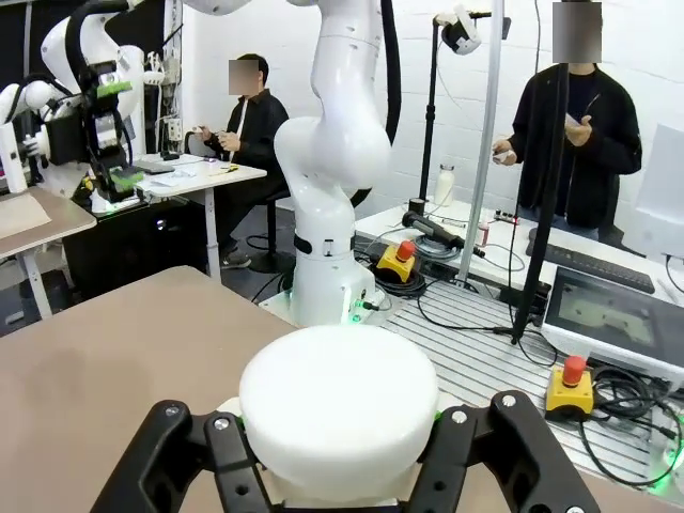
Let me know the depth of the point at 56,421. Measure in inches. 13.0 inches
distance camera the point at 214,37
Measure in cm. 352.6 centimetres
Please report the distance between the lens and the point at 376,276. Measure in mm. 931 millimetres
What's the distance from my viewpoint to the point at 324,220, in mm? 677 millimetres
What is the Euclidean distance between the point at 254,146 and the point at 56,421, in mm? 1943 millimetres
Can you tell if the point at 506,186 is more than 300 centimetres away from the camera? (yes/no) no
